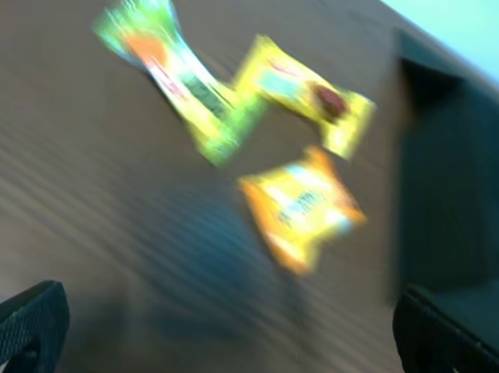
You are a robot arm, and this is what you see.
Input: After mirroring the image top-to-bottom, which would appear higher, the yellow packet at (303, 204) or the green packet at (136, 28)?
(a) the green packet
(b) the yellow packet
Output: (b)
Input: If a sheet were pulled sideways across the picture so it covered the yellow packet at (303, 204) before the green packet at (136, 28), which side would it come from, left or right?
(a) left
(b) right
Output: (b)
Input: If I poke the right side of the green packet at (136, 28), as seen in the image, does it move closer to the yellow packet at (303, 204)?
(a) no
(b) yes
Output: (a)
